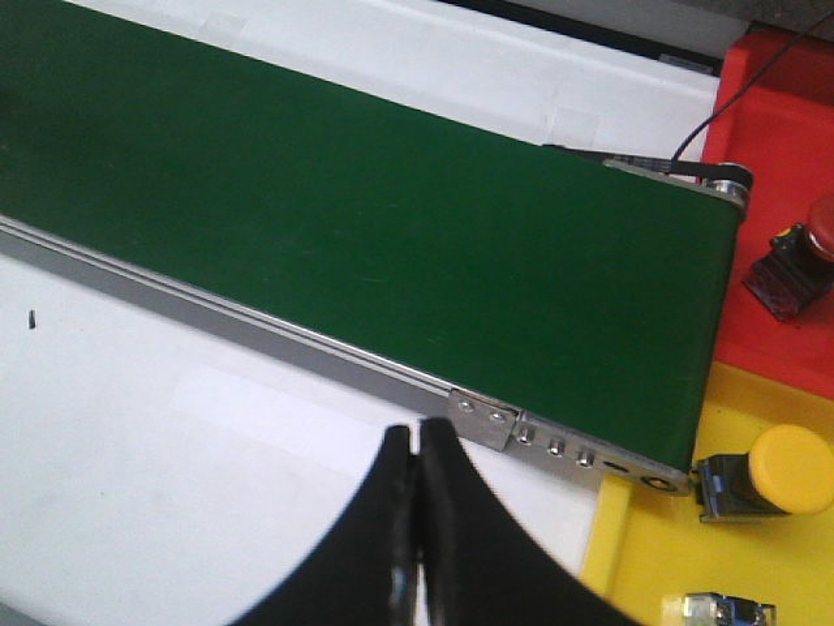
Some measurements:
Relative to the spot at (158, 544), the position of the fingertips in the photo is higher.
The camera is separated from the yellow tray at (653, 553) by 33 cm.
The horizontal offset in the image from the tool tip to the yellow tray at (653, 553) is 12 cm right.
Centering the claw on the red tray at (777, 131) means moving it 25 cm right and 2 cm up.
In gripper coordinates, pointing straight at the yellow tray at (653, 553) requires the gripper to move down.
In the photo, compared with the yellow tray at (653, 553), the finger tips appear higher.
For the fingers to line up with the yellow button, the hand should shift 16 cm right.
